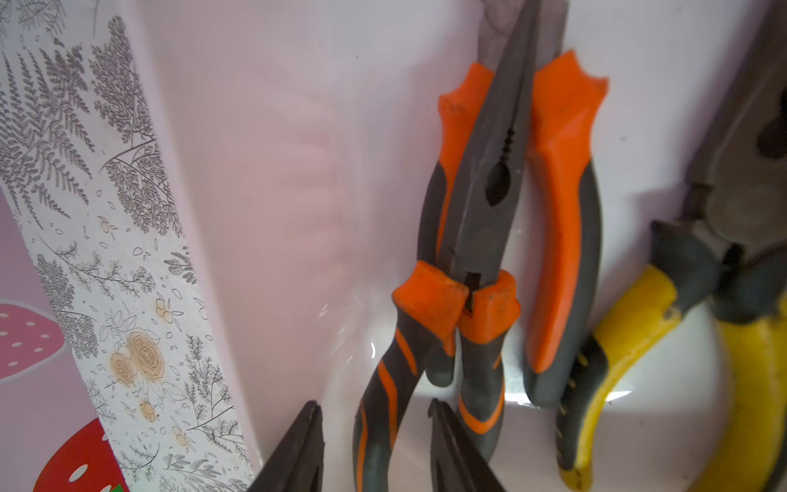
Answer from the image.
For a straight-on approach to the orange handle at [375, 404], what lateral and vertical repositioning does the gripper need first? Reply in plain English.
That's 0.1 inches to the left and 0.4 inches up.
